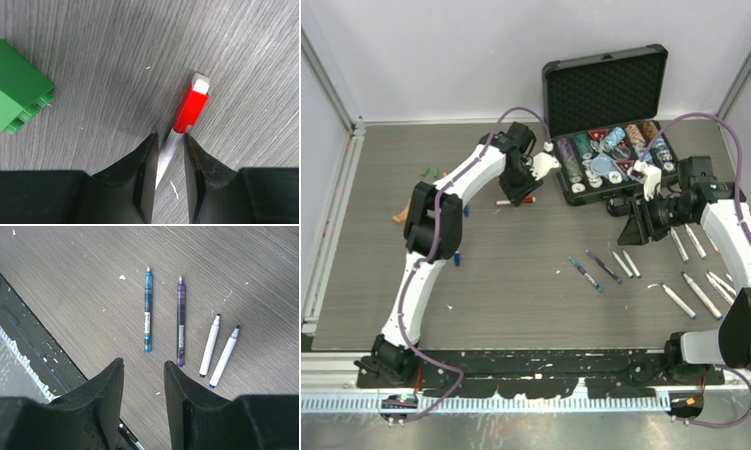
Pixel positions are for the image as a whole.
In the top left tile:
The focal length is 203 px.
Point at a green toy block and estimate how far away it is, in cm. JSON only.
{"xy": [6, 86], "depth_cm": 10.4}
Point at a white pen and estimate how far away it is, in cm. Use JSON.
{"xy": [168, 150], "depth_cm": 14.7}
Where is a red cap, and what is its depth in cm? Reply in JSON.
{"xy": [190, 106], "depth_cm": 12.3}
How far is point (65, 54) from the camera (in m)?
0.121
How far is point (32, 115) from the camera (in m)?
0.115
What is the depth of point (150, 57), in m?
0.121
